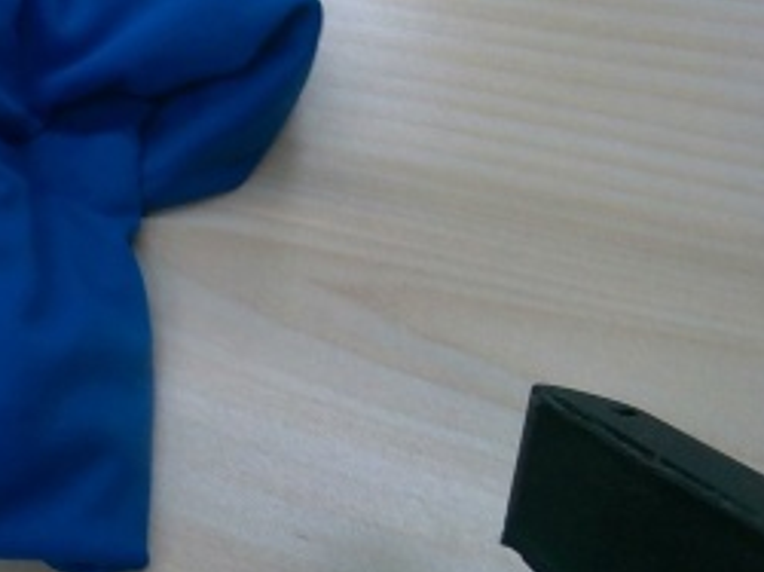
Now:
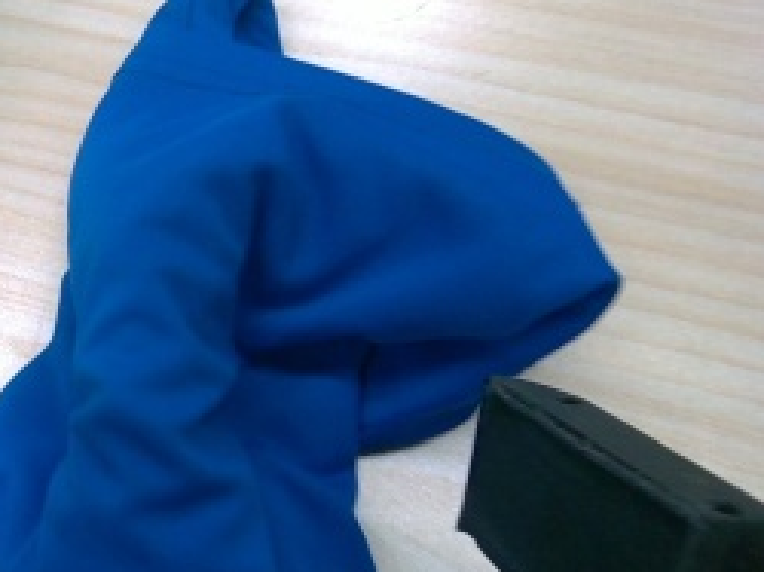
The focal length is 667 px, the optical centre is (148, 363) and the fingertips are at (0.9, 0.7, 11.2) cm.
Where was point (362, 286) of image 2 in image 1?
[121, 35]
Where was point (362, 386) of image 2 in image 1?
[142, 142]
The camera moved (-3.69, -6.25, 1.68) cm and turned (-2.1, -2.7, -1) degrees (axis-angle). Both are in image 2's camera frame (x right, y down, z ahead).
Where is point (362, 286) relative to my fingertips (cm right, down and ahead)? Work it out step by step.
Match in image 1: (121, 35)
Lens distortion: small
Corrected for the turn = (121, 35) rotated by (2.1, 2.7, 1) degrees = (158, 4)
Shift in y = 4 - 286 = -282 px
Pixels from centre = 4 - 363 = -359 px
Depth = (focal length * move down - pixels from centre * move ahead) / shift = (667 * (-6.25) - (-359) * 1.68) / (-282) = (-4168.75 - (-603.12)) / (-282) = -3565.63 / (-282) = 12.6 cm
Right of the camera = (x - centre x) * depth / focal length = (362 - 148) * 12.6 / 667 = 4.0 cm
Down from the camera = (y - centre y) * depth / focal length = (286 - 363) * 12.6 / 667 = -1.5 cm
From the fingertips = (right, down, depth) - fingertips = (4.0, -1.5, 12.6) - (0.9, 0.7, 11.2) = (3.1, -2.2, 1.4) cm
Between the fingers? no
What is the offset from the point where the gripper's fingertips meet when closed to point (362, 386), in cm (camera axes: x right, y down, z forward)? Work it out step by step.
Match in image 1: (142, 142)
Lens distortion: small
Corrected for the turn = (142, 142) rotated by (2.1, 2.7, 1) degrees = (178, 115)
Shift in y = 115 - 386 = -271 px
Pixels from centre = 115 - 363 = -248 px
Depth = (focal length * move down - pixels from centre * move ahead) / shift = (667 * (-6.25) - (-248) * 1.68) / (-271) = (-4168.75 - (-416.64)) / (-271) = -3752.11 / (-271) = 13.8 cm
Right of the camera = (x - centre x) * depth / focal length = (362 - 148) * 13.8 / 667 = 4.4 cm
Down from the camera = (y - centre y) * depth / focal length = (386 - 363) * 13.8 / 667 = 0.5 cm
From the fingertips = (right, down, depth) - fingertips = (4.4, 0.5, 13.8) - (0.9, 0.7, 11.2) = (3.5, -0.2, 2.6) cm
Between the fingers? no
